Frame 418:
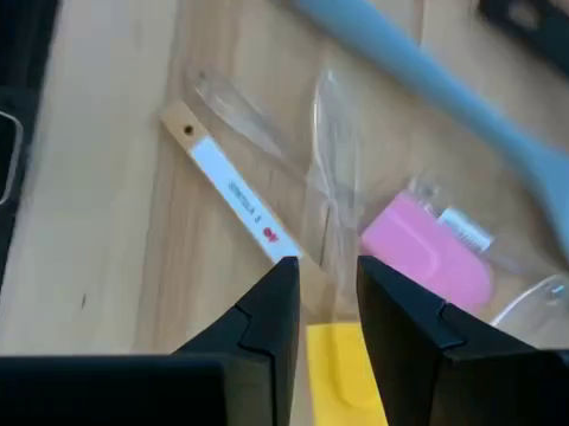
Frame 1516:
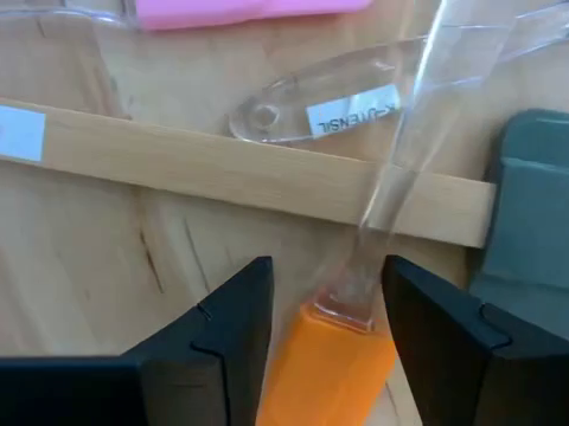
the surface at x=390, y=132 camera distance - 96 mm
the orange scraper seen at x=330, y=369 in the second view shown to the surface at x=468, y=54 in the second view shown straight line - 86 mm
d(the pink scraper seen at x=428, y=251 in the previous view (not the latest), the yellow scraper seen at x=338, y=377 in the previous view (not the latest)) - 66 mm
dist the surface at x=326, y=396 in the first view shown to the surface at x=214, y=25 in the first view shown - 178 mm
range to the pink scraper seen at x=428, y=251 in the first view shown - 165 mm
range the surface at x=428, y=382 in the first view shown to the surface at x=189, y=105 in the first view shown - 160 mm
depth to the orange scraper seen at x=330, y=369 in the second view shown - 97 mm
